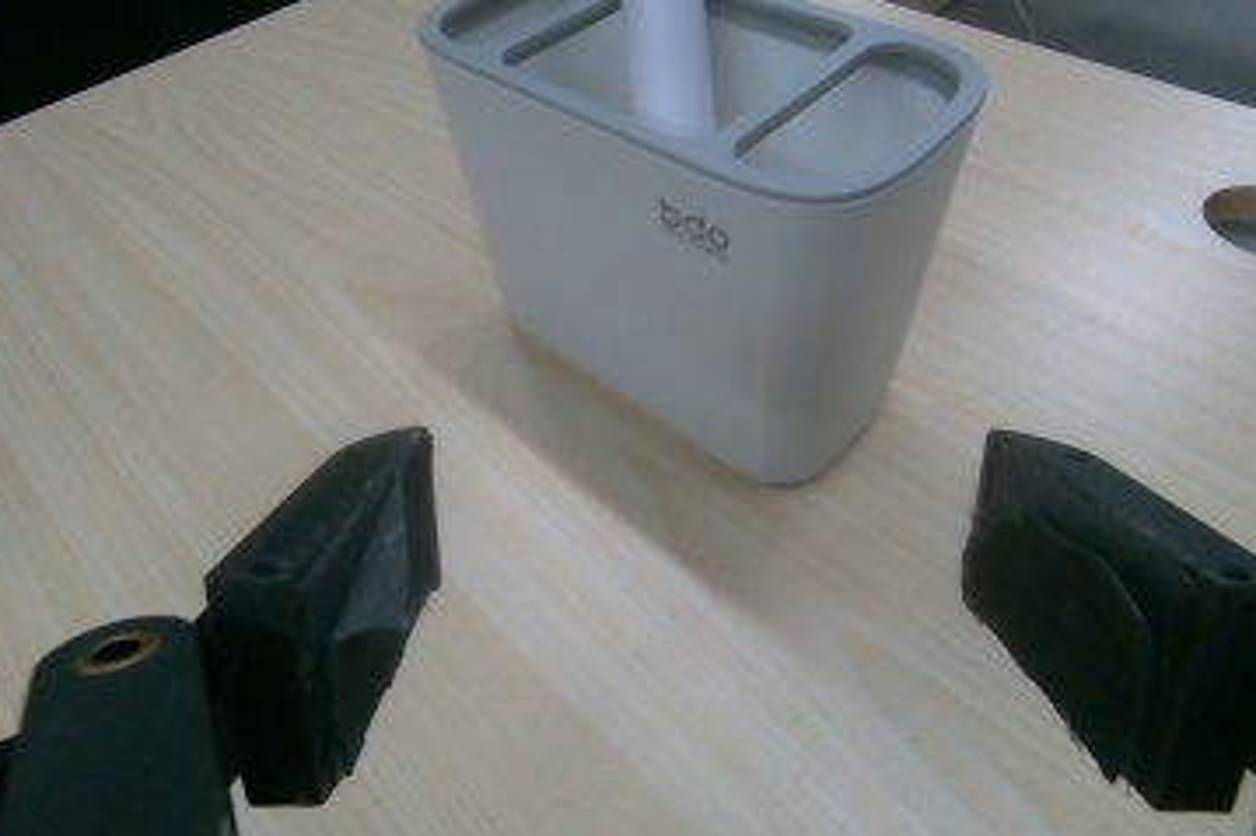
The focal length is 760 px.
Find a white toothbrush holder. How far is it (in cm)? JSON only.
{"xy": [715, 264], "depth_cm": 17.8}
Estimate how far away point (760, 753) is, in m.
0.196
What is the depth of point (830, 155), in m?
0.212
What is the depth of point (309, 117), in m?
0.409
